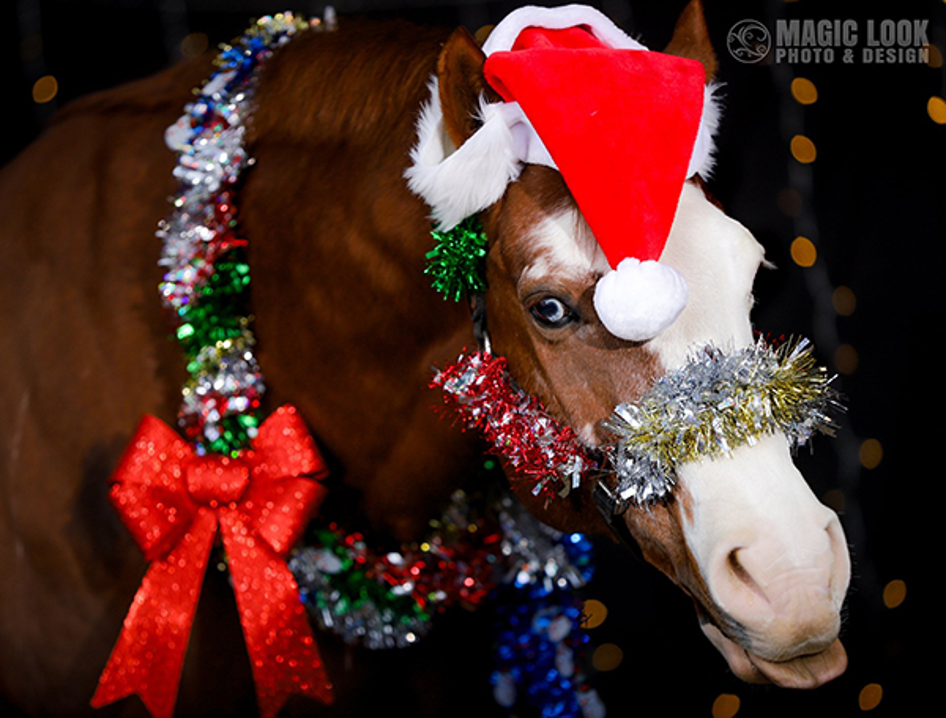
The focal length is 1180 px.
please estimate depth for the silver tinsel garland at pixel (718, 412)
Use metres. Leave out the unit.
1.24

Report the depth value at the tinsel garland at pixel (218, 246). Use metres. Leave out the unit.
1.63

What is the distance between the camera and the red tinsel garland at pixel (514, 423), in metres? Leave out the unit.
1.39

